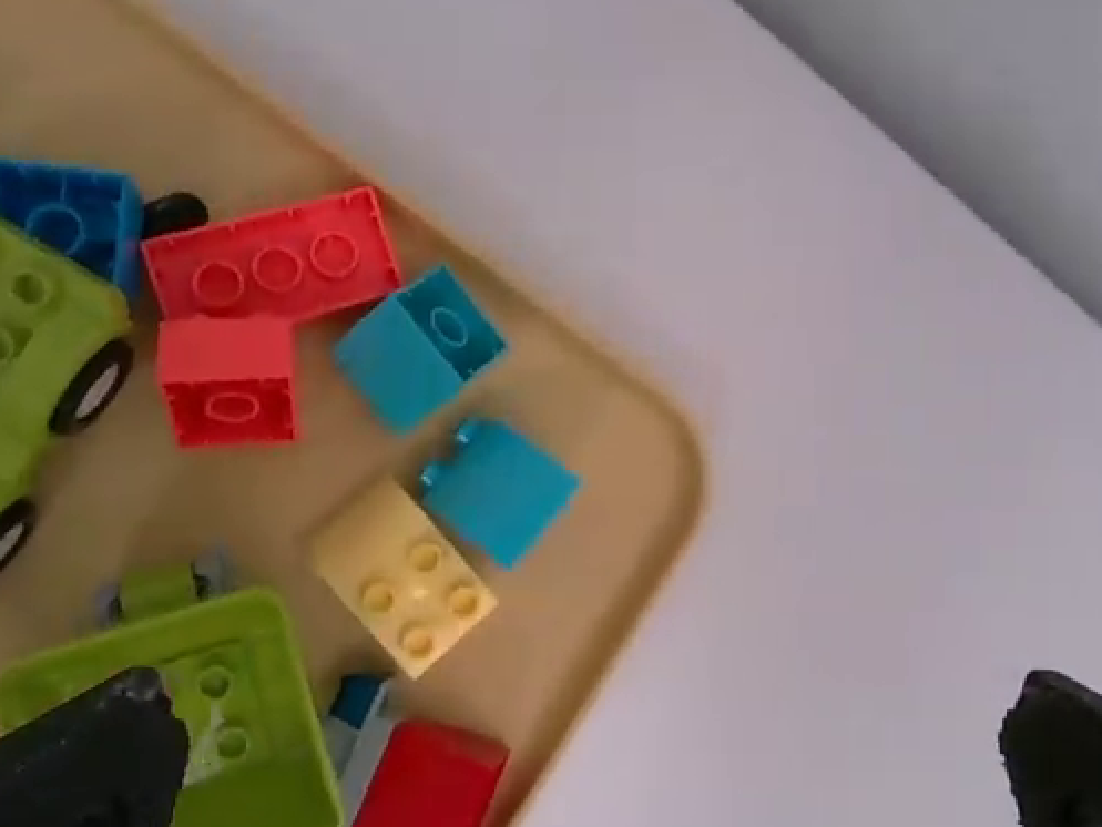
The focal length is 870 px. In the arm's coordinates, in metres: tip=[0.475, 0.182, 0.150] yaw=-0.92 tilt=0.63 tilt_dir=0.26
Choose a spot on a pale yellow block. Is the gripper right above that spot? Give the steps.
Pale yellow block: at (406, 575)
Spot straight below the gripper: (441, 595)
Offset right in the picture ≈ -0.009 m
Offset up in the picture ≈ 0.006 m
Picture right, in the arm's axes = (cos(yaw), sin(yaw)) = (cos(-0.92), sin(-0.92)) = (0.606, -0.796)
Picture up, in the arm's axes = (-sin(yaw), cos(yaw)) = (0.796, 0.606)
Move = offset right × picture right + offset up × picture up = -0.009 × (0.606, -0.796) + 0.006 × (0.796, 0.606) = (-0.001, 0.011) m
Goal = tip + move = (0.475, 0.182) + (-0.001, 0.011) = (0.474, 0.193) m
Distance to move = √((-0.001)² + 0.011²) = 0.011 m
Lined up (within 0.02 m)? 0.011 < 0.02, so yes
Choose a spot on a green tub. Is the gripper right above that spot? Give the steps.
Green tub: at (267, 774)
Spot straight below the gripper: (441, 595)
Offset right in the picture ≈ -0.044 m
Offset up in the picture ≈ -0.042 m
Picture right, in the arm's axes = (cos(yaw), sin(yaw)) = (cos(-0.92), sin(-0.92)) = (0.606, -0.796)
Picture up, in the arm's axes = (-sin(yaw), cos(yaw)) = (0.796, 0.606)
Move = offset right × picture right + offset up × picture up = -0.044 × (0.606, -0.796) + (-0.042) × (0.796, 0.606) = (-0.060, 0.010) m
Goal = tip + move = (0.475, 0.182) + (-0.060, 0.010) = (0.415, 0.192) m
Distance to move = √((-0.060)² + 0.010²) = 0.061 m
Lined up (within 0.02 m)? 0.061 ≥ 0.02, so no
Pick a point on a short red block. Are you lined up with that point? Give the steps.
Short red block: at (225, 375)
Spot straight below the gripper: (441, 595)
Offset right in the picture ≈ -0.055 m
Offset up in the picture ≈ 0.056 m
Picture right, in the arm's axes = (cos(yaw), sin(yaw)) = (cos(-0.92), sin(-0.92)) = (0.606, -0.796)
Picture up, in the arm's axes = (-sin(yaw), cos(yaw)) = (0.796, 0.606)
Move = offset right × picture right + offset up × picture up = -0.055 × (0.606, -0.796) + 0.056 × (0.796, 0.606) = (0.011, 0.078) m
Goal = tip + move = (0.475, 0.182) + (0.011, 0.078) = (0.486, 0.260) m
Distance to move = √(0.011² + 0.078²) = 0.079 m
Lined up (within 0.02 m)? 0.079 ≥ 0.02, so no
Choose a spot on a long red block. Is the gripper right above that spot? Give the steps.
Long red block: at (276, 262)
Spot straight below the gripper: (441, 595)
Offset right in the picture ≈ -0.046 m
Offset up in the picture ≈ 0.092 m
Picture right, in the arm's axes = (cos(yaw), sin(yaw)) = (cos(-0.92), sin(-0.92)) = (0.606, -0.796)
Picture up, in the arm's axes = (-sin(yaw), cos(yaw)) = (0.796, 0.606)
Move = offset right × picture right + offset up × picture up = -0.046 × (0.606, -0.796) + 0.092 × (0.796, 0.606) = (0.045, 0.092) m
Goal = tip + move = (0.475, 0.182) + (0.045, 0.092) = (0.520, 0.274) m
Distance to move = √(0.045² + 0.092²) = 0.102 m
Lined up (within 0.02 m)? 0.102 ≥ 0.02, so no
